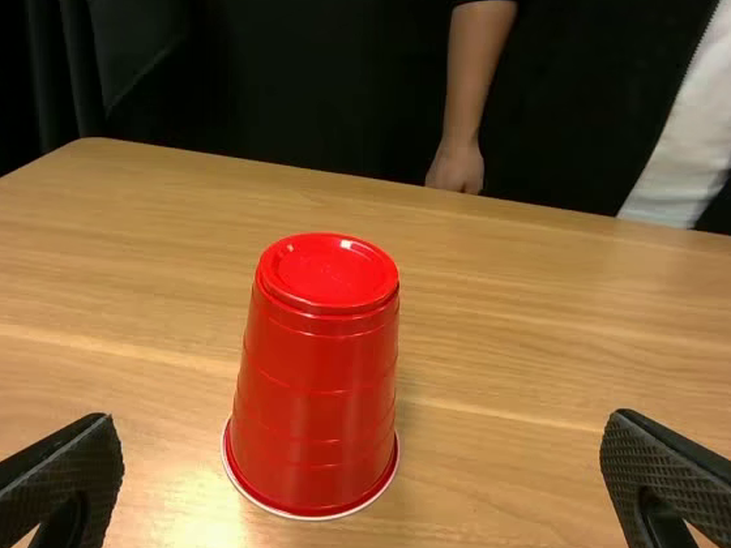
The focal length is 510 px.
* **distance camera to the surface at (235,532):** 23 cm
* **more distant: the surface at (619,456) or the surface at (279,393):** The surface at (279,393)
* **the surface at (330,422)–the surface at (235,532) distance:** 7 cm
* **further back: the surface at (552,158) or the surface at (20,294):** The surface at (552,158)
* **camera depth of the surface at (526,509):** 26 cm
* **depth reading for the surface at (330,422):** 22 cm
